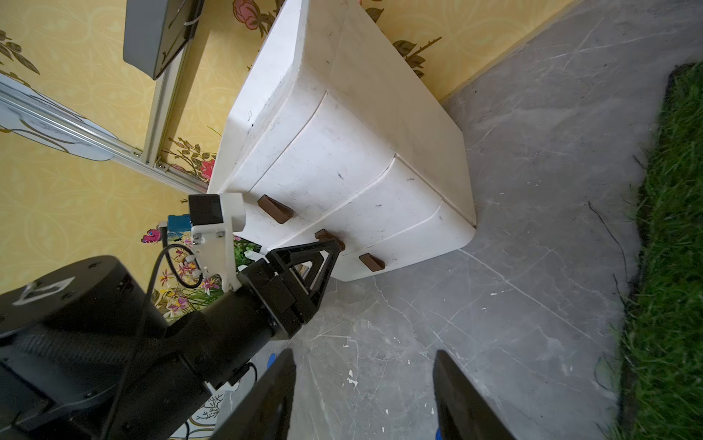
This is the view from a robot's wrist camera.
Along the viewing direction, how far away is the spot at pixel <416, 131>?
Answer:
The spot at pixel <416, 131> sits about 26.7cm away.
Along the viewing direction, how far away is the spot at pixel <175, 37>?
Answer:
The spot at pixel <175, 37> sits about 34.6cm away.
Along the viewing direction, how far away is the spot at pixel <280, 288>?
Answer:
The spot at pixel <280, 288> sits about 21.8cm away.
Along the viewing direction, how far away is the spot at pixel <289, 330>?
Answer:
The spot at pixel <289, 330> sits about 21.2cm away.
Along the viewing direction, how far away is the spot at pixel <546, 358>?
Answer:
The spot at pixel <546, 358> sits about 20.8cm away.
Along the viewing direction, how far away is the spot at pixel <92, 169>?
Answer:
The spot at pixel <92, 169> sits about 67.0cm away.
